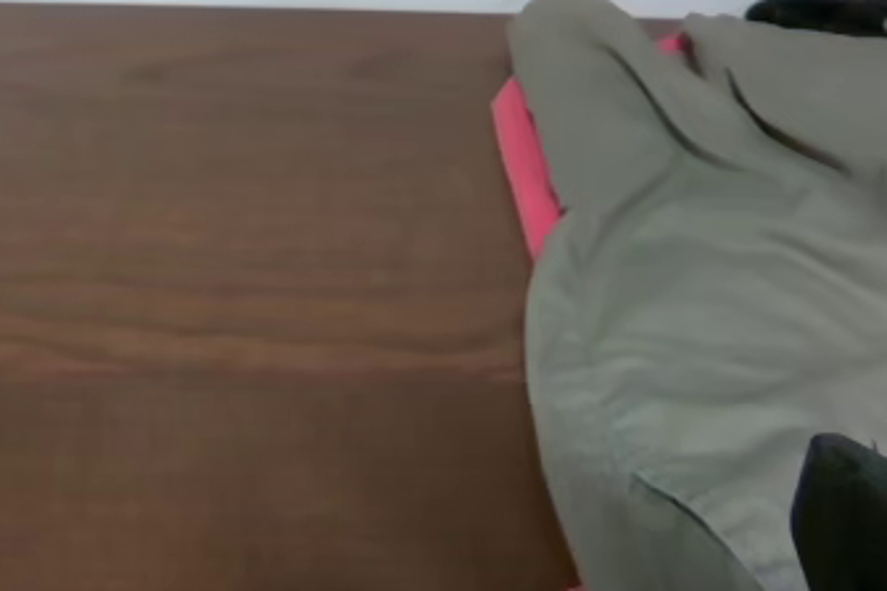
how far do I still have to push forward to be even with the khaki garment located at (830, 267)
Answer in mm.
Approximately 221 millimetres.
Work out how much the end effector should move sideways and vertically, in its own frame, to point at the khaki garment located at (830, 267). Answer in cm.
Move 18 centimetres to the right and 9 centimetres down.
